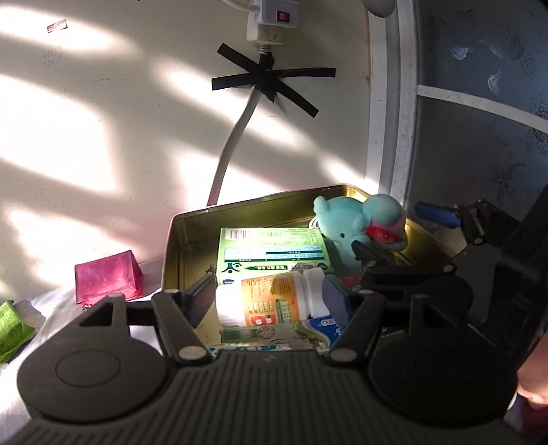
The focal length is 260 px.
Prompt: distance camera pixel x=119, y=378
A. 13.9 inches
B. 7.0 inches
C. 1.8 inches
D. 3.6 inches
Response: C

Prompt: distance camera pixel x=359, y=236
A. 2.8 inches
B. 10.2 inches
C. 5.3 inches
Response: B

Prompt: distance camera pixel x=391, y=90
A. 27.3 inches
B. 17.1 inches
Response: B

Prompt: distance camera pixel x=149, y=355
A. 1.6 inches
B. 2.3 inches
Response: B

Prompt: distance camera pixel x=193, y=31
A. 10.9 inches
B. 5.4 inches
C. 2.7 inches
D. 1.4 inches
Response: A

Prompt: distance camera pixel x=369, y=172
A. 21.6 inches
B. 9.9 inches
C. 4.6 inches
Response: A

